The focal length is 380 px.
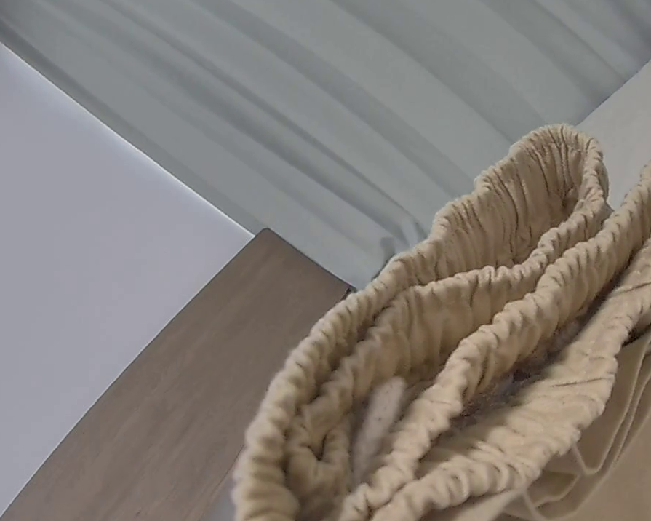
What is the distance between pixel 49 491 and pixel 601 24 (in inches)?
65.00

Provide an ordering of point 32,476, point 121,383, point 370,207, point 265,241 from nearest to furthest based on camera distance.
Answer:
1. point 32,476
2. point 121,383
3. point 370,207
4. point 265,241

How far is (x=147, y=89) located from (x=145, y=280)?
0.68m

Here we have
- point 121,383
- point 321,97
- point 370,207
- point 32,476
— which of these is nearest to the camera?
point 32,476

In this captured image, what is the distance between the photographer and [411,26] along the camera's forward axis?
829mm

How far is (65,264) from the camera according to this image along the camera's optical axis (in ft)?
3.50

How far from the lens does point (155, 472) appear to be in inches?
31.86

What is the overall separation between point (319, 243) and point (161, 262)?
543 mm

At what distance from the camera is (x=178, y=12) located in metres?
1.03

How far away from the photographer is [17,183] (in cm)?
112.5

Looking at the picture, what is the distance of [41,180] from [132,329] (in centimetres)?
68.4

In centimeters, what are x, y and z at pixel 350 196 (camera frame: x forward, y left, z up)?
(120.4, -7.9, 20.4)

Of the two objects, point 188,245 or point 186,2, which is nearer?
point 186,2

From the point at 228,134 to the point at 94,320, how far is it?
0.72m

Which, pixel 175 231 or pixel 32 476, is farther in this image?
pixel 175 231

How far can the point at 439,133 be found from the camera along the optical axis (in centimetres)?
95.9

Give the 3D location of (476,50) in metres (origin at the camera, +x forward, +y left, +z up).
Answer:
(0.793, -0.350, 0.500)

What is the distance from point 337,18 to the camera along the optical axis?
35.13 inches

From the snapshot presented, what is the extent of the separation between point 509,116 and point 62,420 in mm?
1391

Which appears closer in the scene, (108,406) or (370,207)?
(108,406)

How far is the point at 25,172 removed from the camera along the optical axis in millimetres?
1164

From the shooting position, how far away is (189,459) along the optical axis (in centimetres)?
86.2

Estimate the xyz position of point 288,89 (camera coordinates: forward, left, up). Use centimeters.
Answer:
(107.1, 11.2, 50.7)
